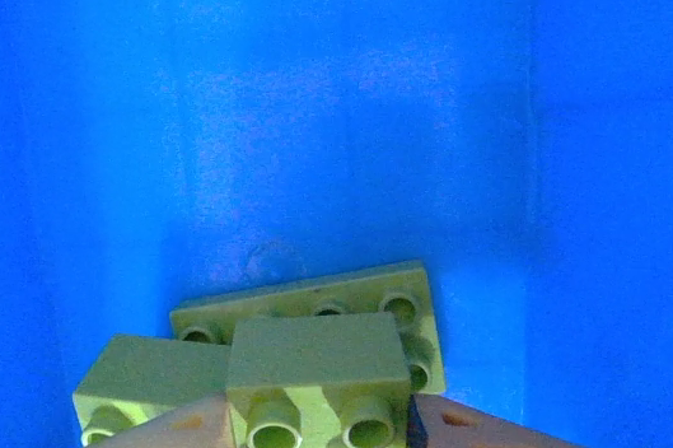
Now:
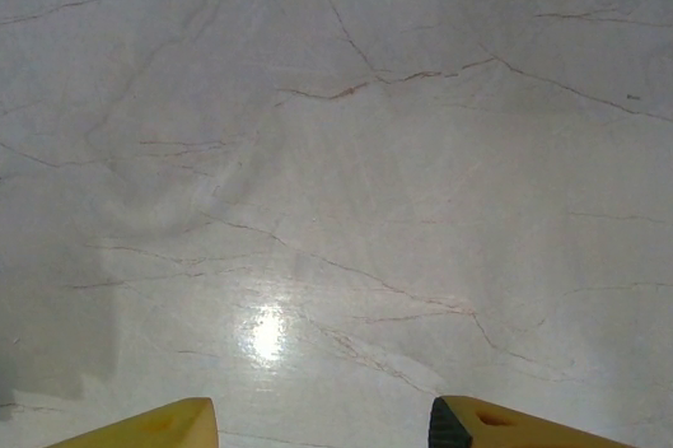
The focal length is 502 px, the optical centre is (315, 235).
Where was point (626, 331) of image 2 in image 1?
out of view
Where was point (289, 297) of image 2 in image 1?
out of view
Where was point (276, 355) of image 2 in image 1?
out of view
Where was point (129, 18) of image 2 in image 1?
out of view
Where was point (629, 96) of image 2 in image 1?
out of view
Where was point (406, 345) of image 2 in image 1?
out of view
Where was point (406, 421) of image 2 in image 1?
out of view
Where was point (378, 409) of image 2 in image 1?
out of view
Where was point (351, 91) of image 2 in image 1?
out of view
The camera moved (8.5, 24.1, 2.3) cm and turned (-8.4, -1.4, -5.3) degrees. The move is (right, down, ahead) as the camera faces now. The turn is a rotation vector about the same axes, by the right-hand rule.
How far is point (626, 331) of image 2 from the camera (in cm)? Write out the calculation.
Same point in image 1: out of view, so can't triangulate
Depth by eye: about 17.2 cm
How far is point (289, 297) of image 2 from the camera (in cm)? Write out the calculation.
Same point in image 1: out of view, so can't triangulate
Depth by eye: about 18.8 cm
